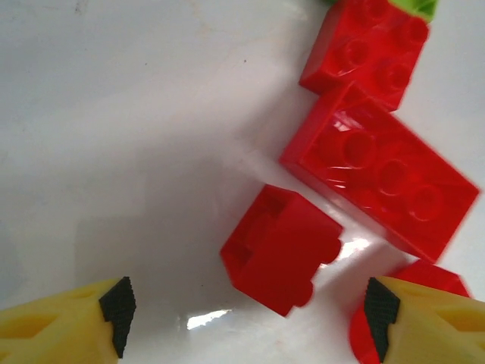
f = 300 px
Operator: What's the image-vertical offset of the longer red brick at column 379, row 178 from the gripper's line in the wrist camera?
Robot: up: 3.1 cm
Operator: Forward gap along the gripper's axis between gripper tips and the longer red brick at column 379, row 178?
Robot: 1.9 cm
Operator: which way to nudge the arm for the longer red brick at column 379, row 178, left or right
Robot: right
